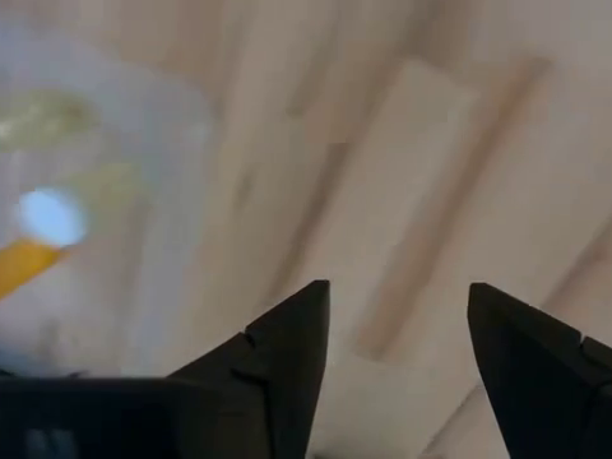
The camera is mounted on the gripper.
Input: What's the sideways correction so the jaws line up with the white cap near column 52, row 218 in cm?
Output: left: 14.2 cm
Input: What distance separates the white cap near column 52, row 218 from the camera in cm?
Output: 16.9 cm
